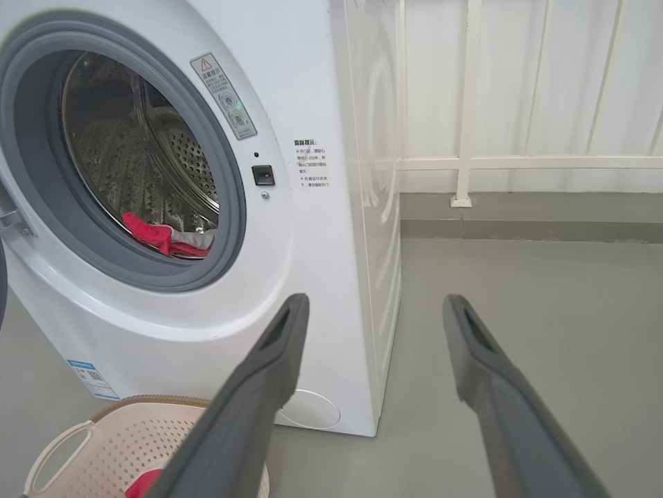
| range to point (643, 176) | 45.3 in |
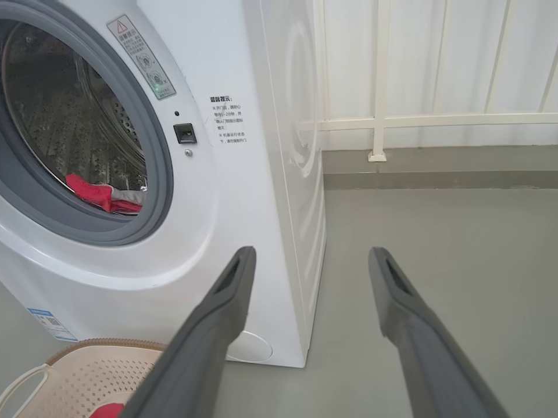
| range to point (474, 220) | 34.5 in |
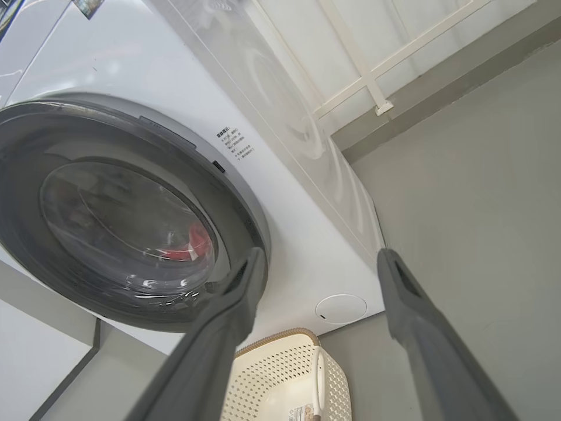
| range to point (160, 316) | 24.1 in |
